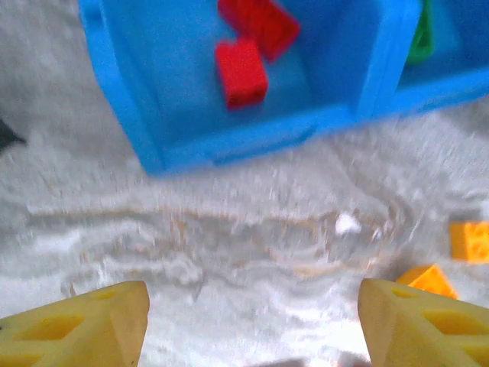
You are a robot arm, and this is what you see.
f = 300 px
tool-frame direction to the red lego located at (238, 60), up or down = up
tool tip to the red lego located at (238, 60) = 17.8cm
